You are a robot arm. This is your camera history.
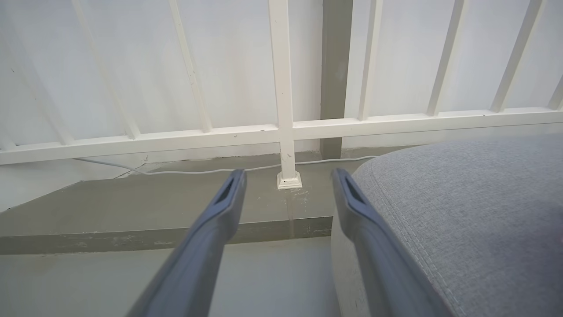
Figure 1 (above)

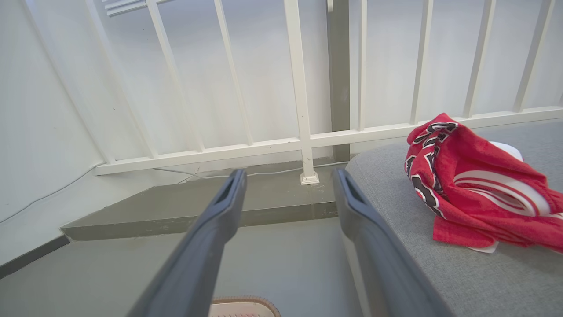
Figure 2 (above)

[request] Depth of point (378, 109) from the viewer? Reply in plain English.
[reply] I'd estimate 98.9 cm.
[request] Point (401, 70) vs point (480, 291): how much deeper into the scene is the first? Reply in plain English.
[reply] The gap is 72.6 cm.
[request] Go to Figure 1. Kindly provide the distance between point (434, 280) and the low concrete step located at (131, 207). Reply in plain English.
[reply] My estimate is 70.7 cm.
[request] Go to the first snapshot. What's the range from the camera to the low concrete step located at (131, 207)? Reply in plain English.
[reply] Its depth is about 60.7 cm.
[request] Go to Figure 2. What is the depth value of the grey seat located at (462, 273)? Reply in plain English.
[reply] Estimated at 20.7 cm.
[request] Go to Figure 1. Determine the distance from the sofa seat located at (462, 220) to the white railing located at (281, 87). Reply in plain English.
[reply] roughly 42.1 cm
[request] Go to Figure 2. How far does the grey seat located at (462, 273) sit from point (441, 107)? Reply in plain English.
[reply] Around 101.7 cm, point to point.
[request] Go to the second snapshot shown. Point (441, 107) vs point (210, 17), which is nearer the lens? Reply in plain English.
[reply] Pretty sure it's point (210, 17).
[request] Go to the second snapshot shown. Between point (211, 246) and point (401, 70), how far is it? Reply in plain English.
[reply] I get 108.1 cm.
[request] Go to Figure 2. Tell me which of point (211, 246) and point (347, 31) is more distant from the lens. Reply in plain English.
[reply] It's point (347, 31).
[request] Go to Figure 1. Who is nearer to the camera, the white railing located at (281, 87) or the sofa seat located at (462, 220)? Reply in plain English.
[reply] The sofa seat, I think.
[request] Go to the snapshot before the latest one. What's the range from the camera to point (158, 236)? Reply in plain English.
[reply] Maybe 54.1 cm.
